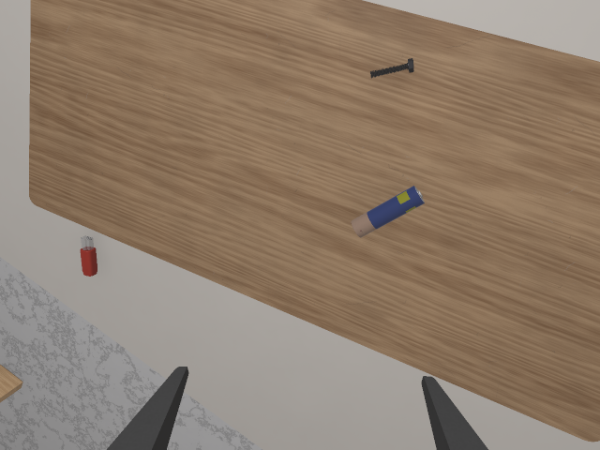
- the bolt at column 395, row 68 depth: 29.3 cm
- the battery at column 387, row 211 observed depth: 31.6 cm
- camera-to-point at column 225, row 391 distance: 45.4 cm
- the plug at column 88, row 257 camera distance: 43.6 cm
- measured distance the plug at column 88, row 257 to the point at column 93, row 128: 15.4 cm
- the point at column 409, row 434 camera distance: 39.7 cm
